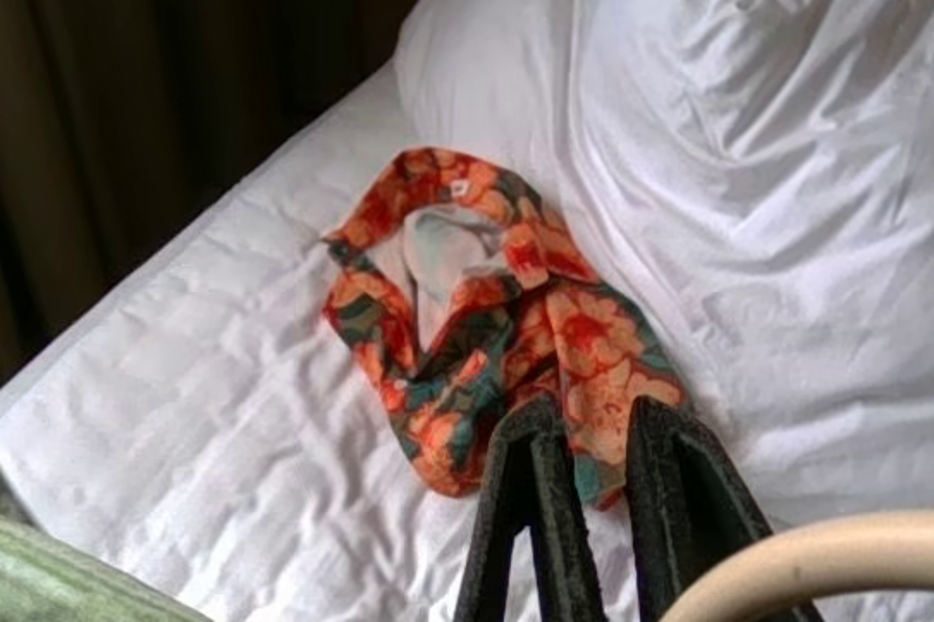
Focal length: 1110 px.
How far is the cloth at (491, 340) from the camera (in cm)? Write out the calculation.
Physical size ≈ 22.9 cm
Endpoints: (391, 424), (586, 261)
Size in pixels = √((586 - 391)² + (424 - 261)²) = 254 px
Depth = focal length · physical size / size in pixels = 1110 · 22.9 / 254 = 100.1 cm
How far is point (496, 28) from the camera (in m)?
1.134
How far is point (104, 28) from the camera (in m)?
1.702
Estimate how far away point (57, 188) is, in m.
1.660
